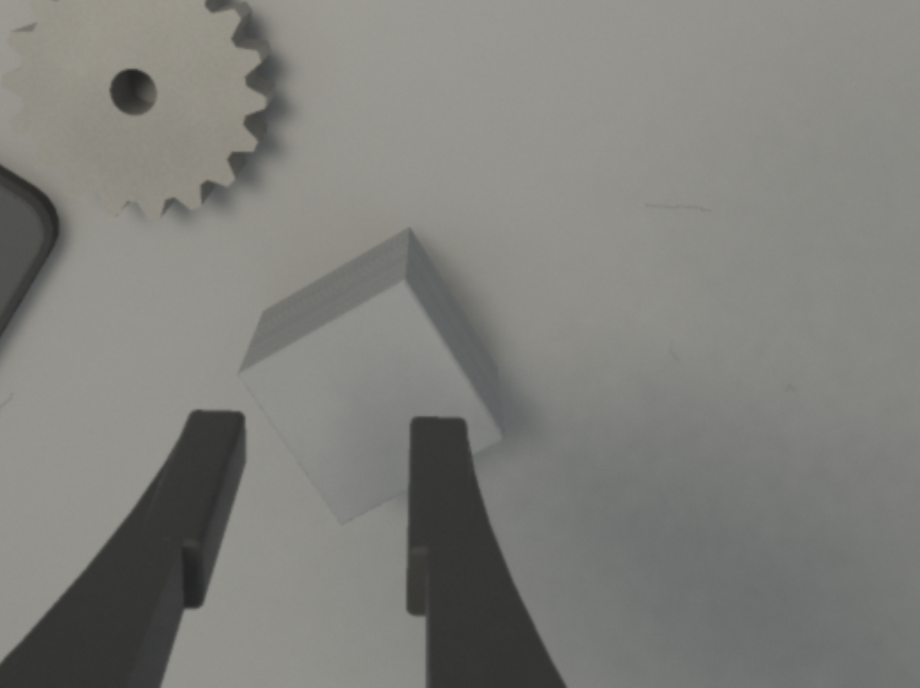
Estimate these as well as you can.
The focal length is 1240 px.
Query: Are my finger tips less than 0.04 metres off from the block? Answer yes or no.
Result: no
Query: Tell me if the tool tip is pointed at point (25, 168) with no more than 0.04 metres of miss. Answer yes or no.
Result: no
Query: can u tell if the gear is left or right of gripper
Result: left
Query: In the gripper's camera frame: up or down to point at the gear?
Result: up
